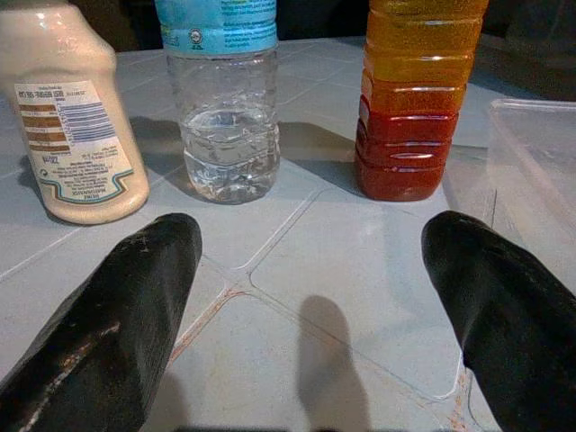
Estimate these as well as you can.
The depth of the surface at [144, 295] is 6.8 cm.
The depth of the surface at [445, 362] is 14.1 cm.
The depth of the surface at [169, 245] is 8.3 cm.
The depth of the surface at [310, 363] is 14.2 cm.
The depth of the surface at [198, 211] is 22.9 cm.
